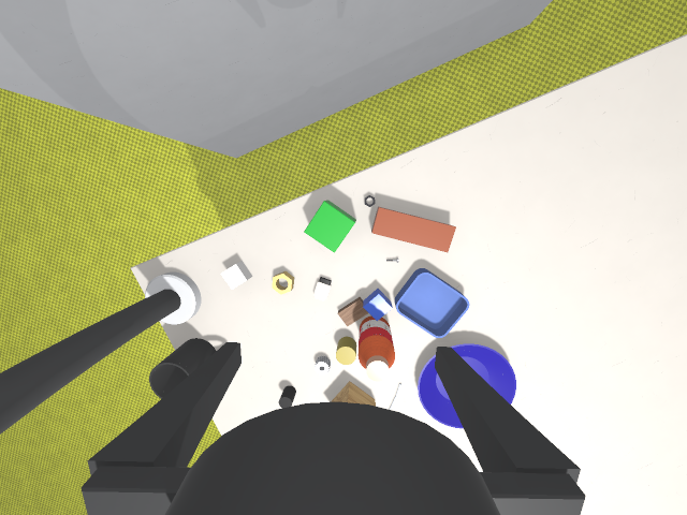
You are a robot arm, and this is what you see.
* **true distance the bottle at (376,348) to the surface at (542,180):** 34.7 cm
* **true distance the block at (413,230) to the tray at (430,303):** 13.3 cm
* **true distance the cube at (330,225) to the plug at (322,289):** 11.9 cm
